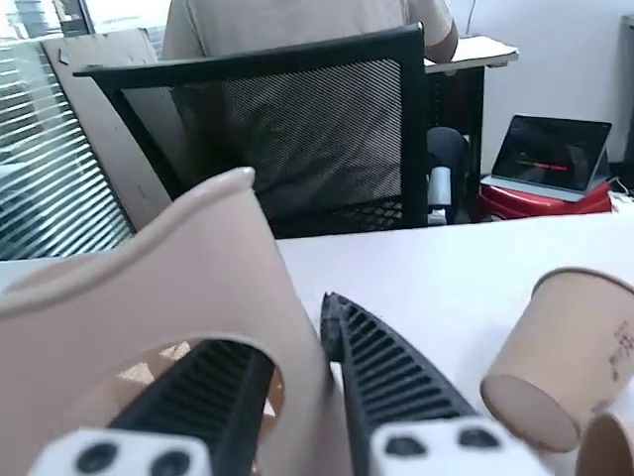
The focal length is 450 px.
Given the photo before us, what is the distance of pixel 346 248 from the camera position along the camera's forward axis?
1.438 ft

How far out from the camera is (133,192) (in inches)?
40.61

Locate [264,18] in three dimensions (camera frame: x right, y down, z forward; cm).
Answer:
(-7.2, -33.1, 70.0)

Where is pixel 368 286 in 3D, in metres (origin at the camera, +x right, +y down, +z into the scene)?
(0.048, 0.046, 0.382)

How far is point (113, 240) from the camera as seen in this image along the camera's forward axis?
98.3 centimetres

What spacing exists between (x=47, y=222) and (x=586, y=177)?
1079 millimetres

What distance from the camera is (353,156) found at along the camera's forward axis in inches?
26.70

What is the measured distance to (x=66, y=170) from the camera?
2.973 ft

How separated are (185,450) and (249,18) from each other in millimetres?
722

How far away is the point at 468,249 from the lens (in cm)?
39.9

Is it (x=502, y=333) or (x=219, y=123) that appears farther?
(x=219, y=123)

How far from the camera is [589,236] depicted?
1.251 feet

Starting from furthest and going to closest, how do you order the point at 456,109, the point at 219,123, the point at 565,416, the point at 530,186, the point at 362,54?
the point at 456,109 → the point at 530,186 → the point at 219,123 → the point at 362,54 → the point at 565,416

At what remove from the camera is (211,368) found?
120 millimetres

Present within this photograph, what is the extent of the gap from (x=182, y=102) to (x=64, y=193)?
0.383 meters

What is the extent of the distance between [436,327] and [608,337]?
123 mm

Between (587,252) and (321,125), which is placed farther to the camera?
(321,125)

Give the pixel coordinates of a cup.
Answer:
[565,348]
